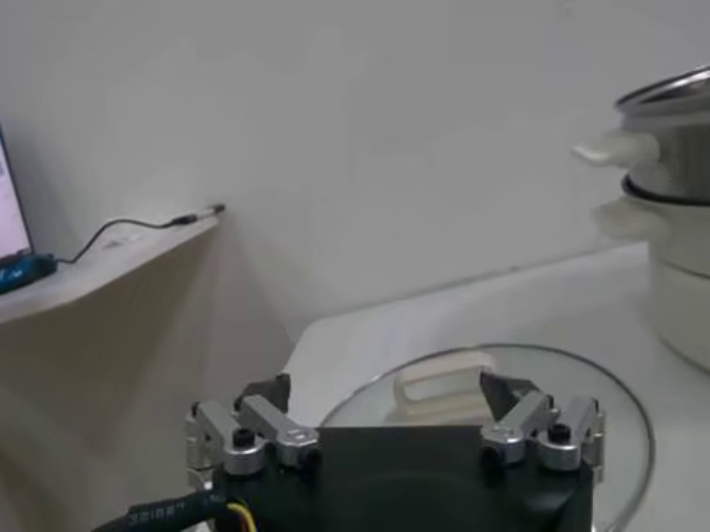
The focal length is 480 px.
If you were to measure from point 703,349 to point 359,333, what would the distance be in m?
0.408

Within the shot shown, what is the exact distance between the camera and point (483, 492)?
0.133m

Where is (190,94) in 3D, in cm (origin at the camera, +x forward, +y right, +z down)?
(68.5, -23.6, -24.5)

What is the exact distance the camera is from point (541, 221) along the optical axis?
68.8 centimetres

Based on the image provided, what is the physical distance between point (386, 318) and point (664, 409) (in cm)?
38.8

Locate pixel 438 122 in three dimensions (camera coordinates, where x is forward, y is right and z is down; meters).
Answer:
(0.660, 0.116, -0.198)

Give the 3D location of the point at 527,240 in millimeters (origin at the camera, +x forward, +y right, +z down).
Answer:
(699, 253, -37)

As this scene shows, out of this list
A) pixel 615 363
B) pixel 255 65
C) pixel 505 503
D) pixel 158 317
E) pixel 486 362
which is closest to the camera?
pixel 505 503

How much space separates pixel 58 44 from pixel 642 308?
834 mm

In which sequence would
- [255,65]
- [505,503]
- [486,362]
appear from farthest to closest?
1. [255,65]
2. [486,362]
3. [505,503]

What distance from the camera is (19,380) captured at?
864 mm

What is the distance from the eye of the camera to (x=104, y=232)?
73.7 centimetres

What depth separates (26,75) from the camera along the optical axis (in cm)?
70.5

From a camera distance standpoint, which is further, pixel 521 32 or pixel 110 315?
pixel 110 315

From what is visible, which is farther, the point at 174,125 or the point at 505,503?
the point at 174,125

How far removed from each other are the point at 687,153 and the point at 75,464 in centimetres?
106.9

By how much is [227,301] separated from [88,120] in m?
0.340

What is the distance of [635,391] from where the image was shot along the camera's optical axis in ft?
1.248

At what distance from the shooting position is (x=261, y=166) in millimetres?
705

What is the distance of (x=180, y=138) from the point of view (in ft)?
2.316

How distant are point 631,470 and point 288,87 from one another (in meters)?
0.593

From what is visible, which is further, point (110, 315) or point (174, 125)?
point (110, 315)

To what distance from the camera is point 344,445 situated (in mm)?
160
